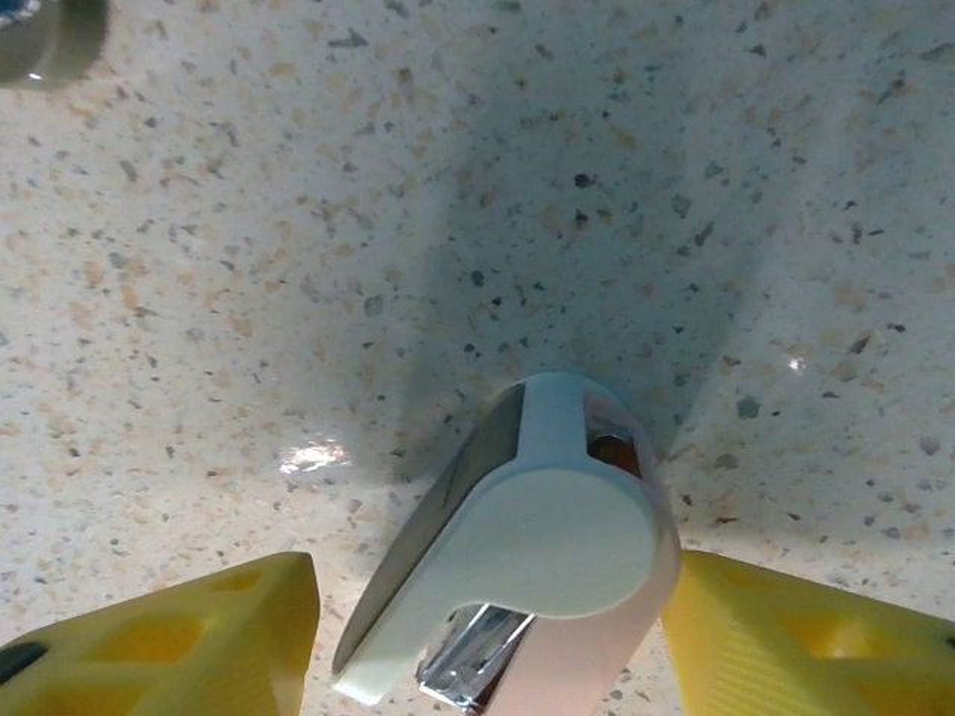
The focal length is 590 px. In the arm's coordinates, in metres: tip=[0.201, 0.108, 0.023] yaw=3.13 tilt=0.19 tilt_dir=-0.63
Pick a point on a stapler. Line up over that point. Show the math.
Stapler: at (539, 551)
Spot straight below the gripper: (488, 580)
Error right in the image ≈ 0.009 m
Error up in the image ≈ 0.020 m
Image right, in the arm's axes = (cos(yaw), sin(yaw)) = (cos(3.13), sin(3.13)) = (-1.000, 0.012)
Image up, in the arm's axes = (-sin(yaw), cos(yaw)) = (-0.012, -1.000)
Move = error right * image right + error up * image up = 0.009 * (-1.000, 0.012) + 0.020 * (-0.012, -1.000) = (-0.009, -0.020) m
Target = tip + move = (0.201, 0.108) + (-0.009, -0.020) = (0.192, 0.088) m
Distance to move = sqrt((-0.009)^2 + (-0.020)^2) = 0.022 m
Lined up before moving (within 0.02 m)? 0.022 >= 0.02, so no
